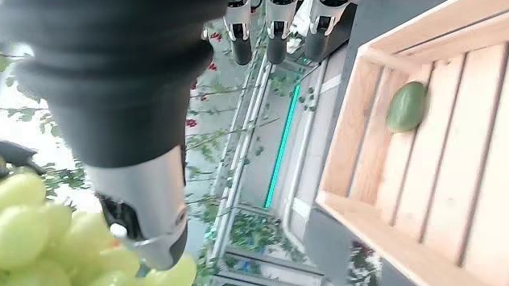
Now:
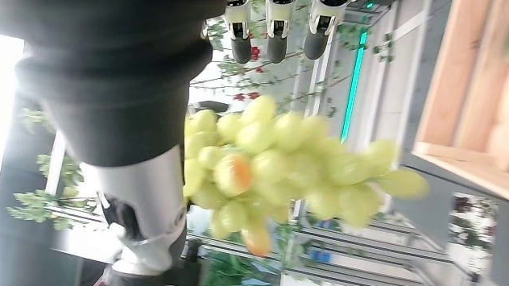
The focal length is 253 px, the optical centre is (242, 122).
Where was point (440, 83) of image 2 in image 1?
[337, 141]
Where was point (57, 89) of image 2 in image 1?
on the gripper
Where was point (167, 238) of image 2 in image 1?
on the gripper
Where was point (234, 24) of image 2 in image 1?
on the gripper
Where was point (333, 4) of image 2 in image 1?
on the gripper
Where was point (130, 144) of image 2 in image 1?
on the gripper
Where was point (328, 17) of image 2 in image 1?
on the gripper
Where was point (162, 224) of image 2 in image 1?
on the gripper
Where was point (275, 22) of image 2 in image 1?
on the gripper
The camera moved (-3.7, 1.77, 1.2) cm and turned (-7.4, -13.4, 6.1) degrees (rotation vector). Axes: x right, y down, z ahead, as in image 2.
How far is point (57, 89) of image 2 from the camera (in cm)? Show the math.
Same point in image 1: it moves with the camera, so can't triangulate
Estimated depth ≈ 5.7 cm
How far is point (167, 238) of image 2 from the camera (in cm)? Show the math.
Same point in image 1: it moves with the camera, so can't triangulate
Estimated depth ≈ 12.0 cm
